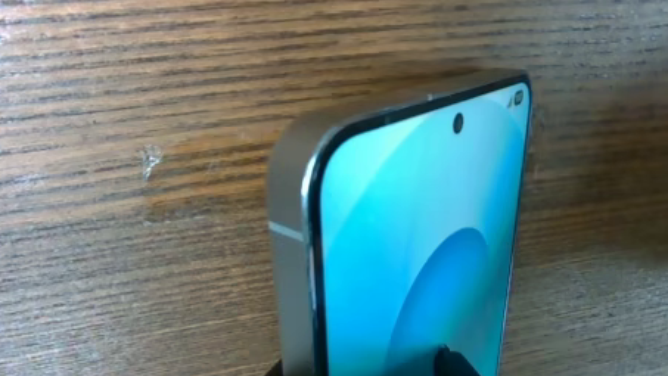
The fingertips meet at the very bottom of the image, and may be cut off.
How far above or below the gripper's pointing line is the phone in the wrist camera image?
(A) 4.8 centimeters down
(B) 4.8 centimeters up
(B)
